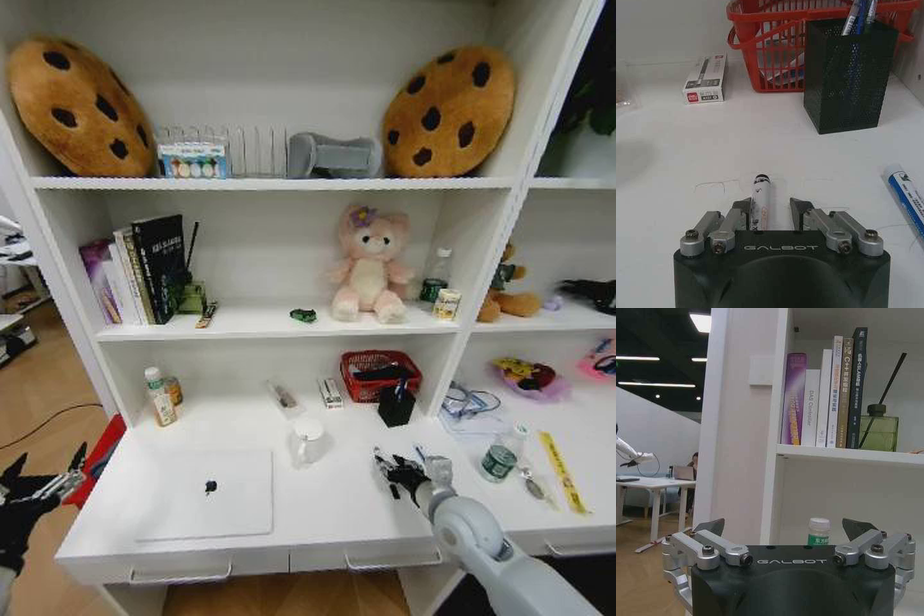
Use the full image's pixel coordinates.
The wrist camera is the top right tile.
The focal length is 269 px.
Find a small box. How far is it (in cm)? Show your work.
Location: (706, 79)
Endpoints: (686, 79), (722, 79)
Span in pixels = 722 - 686 = 36 px
Real span ≈ 5.8 cm
Depth = focal length × real span / span in pixels = 269 × 5.8 / 36 = 43.3 cm
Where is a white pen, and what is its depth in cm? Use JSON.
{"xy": [761, 195], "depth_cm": 22.5}
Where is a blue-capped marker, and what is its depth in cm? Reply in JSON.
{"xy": [922, 233], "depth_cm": 18.9}
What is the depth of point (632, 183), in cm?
26.7
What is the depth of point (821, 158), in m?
0.277
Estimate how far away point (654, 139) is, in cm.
32.9
